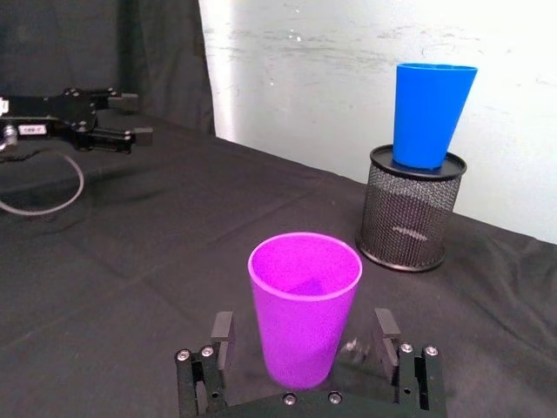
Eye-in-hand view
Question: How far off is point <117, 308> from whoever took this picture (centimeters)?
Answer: 26.9 cm

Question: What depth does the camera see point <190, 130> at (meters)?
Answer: 0.745 m

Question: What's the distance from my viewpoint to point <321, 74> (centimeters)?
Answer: 82.4 cm

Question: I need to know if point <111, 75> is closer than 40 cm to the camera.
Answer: no

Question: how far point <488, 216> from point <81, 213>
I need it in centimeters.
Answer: 72.0 cm

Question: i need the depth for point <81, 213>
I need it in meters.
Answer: 0.402 m

